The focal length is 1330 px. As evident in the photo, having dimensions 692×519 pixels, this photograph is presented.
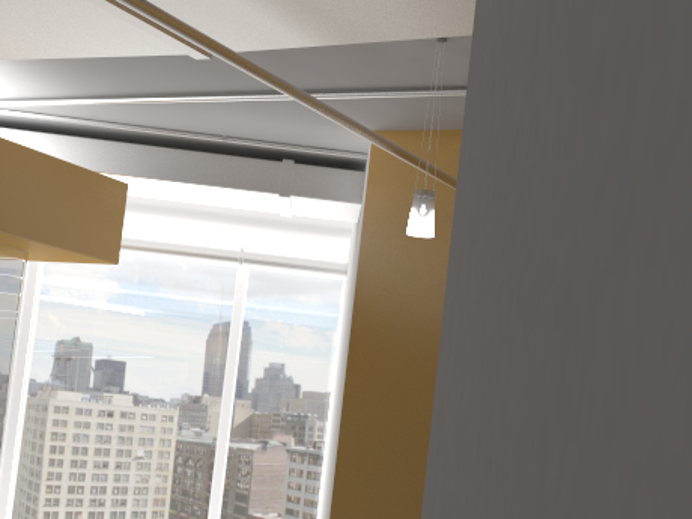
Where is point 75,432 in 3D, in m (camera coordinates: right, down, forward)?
(-3.71, 2.39, 18.43)

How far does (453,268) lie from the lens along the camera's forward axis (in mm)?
2431

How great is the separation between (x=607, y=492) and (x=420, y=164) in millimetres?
7576

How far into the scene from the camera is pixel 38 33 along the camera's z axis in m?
7.53

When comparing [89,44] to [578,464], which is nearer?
[578,464]

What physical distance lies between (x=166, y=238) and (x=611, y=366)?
17504 mm

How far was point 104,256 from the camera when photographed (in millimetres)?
11352

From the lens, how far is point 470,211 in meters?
2.25

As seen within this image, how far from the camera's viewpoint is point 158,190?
40.8ft

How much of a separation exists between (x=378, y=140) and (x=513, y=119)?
20.4 ft

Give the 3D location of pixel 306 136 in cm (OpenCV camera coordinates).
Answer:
(-33, -103, 1132)

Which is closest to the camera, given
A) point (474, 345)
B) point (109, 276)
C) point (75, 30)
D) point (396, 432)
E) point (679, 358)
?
point (679, 358)

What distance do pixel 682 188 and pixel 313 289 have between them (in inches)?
706

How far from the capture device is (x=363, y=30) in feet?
22.4

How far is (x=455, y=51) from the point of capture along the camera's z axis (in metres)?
8.53

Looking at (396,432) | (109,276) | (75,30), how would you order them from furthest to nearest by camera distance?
1. (109,276)
2. (396,432)
3. (75,30)

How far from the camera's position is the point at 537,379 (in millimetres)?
1356

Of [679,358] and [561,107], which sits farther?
[561,107]

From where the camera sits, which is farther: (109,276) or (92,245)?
(109,276)

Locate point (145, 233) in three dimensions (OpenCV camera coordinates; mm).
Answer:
(-2687, -333, 18127)

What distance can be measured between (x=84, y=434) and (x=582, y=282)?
17833 mm

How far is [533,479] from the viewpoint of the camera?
1310 mm

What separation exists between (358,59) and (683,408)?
27.1 ft
